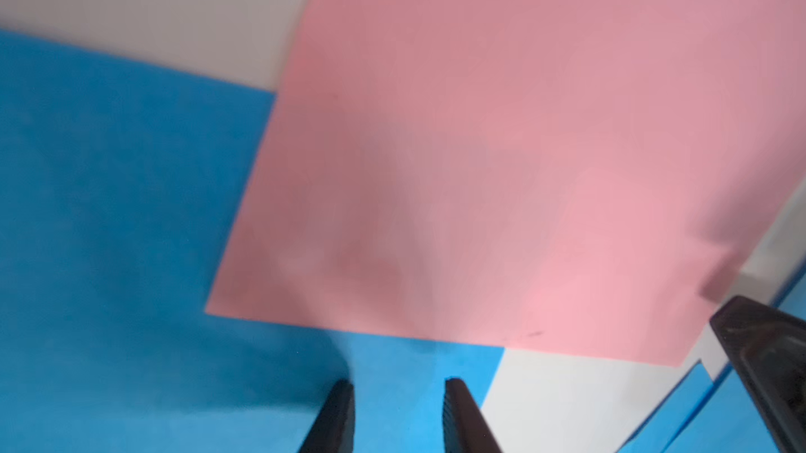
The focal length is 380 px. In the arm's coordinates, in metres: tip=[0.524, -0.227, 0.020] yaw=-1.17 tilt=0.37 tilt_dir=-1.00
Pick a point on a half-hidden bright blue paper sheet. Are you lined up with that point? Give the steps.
Half-hidden bright blue paper sheet: pixel (78, 408)
Spot straight below the gripper: (391, 371)
Gap right in the image ≈ -0.066 m
Gap up in the image ≈ 0.017 m, ignoring height (the point only appears below the landing spot because of the viewpoint)
Image right, in the arm's axes = (cos(yaw), sin(yaw)) = (cos(-1.17), sin(-1.17)) = (0.390, -0.921)
Image up, in the arm's axes = (-sin(yaw), cos(yaw)) = (0.921, 0.390)
Move = gap right × image right + gap up × image up = -0.066 × (0.390, -0.921) + 0.017 × (0.921, 0.390) = (-0.010, 0.067) m
Target = tip + move = (0.524, -0.227) + (-0.010, 0.067) = (0.514, -0.160) m
Distance to move = √((-0.010)² + 0.067²) = 0.068 m
Lined up (within 0.02 m)? 0.068 ≥ 0.02, so no
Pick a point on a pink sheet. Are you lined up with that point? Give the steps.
Pink sheet: pixel (589, 49)
Spot straight below the gripper: (391, 371)
Gap right in the image ≈ 0.047 m
Gap up in the image ≈ 0.077 m
Image right, in the arm's axes = (cos(yaw), sin(yaw)) = (cos(-1.17), sin(-1.17)) = (0.390, -0.921)
Image up, in the arm's axes = (-sin(yaw), cos(yaw)) = (0.921, 0.390)
Move = gap right × image right + gap up × image up = 0.047 × (0.390, -0.921) + 0.077 × (0.921, 0.390) = (0.089, -0.013) m
Target = tip + move = (0.524, -0.227) + (0.089, -0.013) = (0.613, -0.240) m
Distance to move = √(0.089² + (-0.013)²) = 0.090 m
Lined up (within 0.02 m)? 0.090 ≥ 0.02, so no
